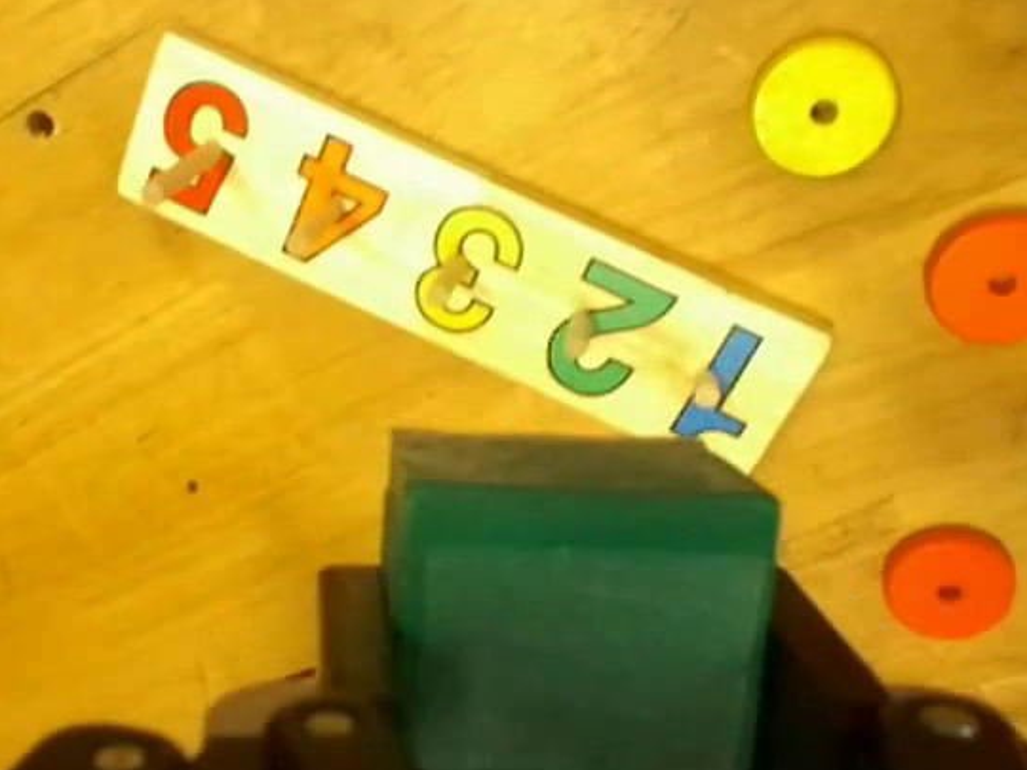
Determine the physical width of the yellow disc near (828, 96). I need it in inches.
1.4
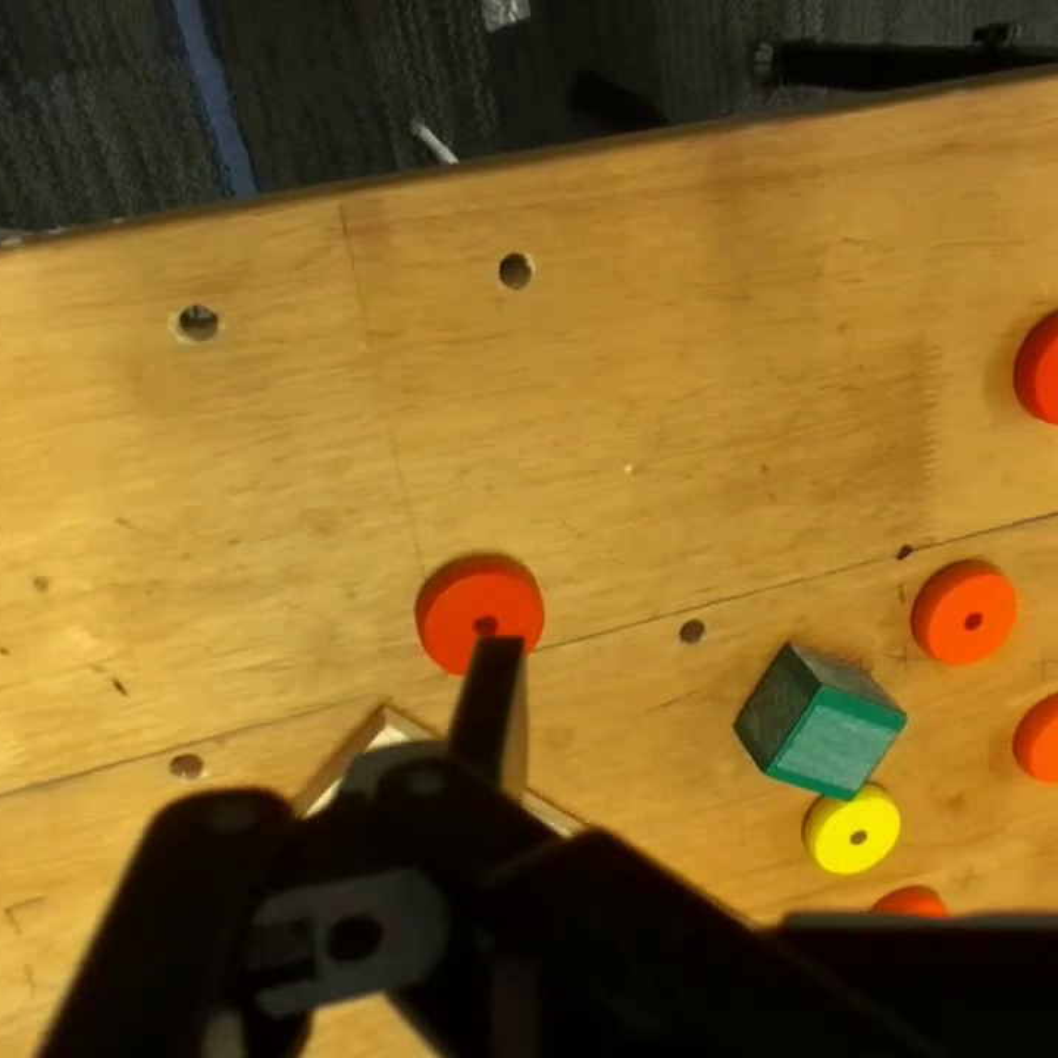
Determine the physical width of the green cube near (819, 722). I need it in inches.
1.9
